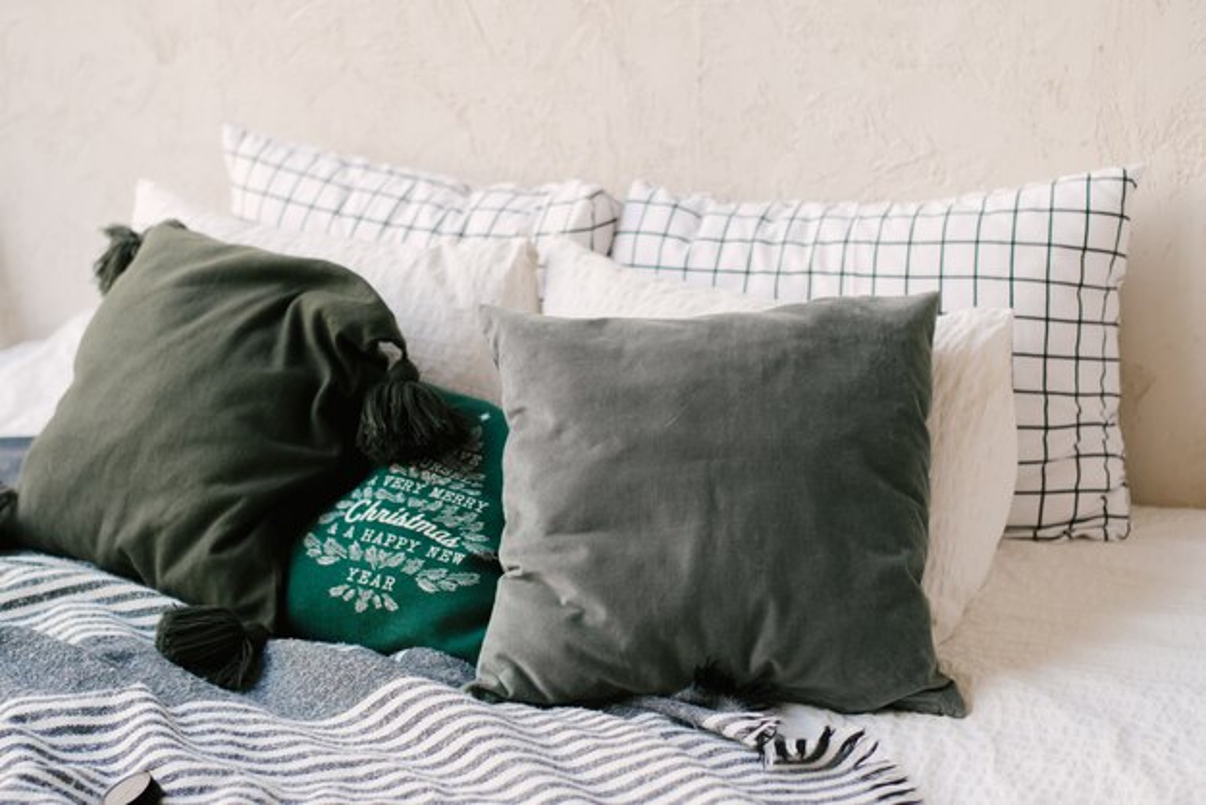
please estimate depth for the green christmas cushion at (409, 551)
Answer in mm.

2083 mm

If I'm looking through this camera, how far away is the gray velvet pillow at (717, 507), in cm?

192.2 cm

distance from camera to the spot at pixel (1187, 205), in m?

2.300 m

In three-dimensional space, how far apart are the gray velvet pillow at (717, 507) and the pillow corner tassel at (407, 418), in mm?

394 mm

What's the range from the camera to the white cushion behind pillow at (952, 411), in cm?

207.3 cm

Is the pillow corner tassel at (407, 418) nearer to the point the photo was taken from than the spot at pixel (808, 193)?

yes

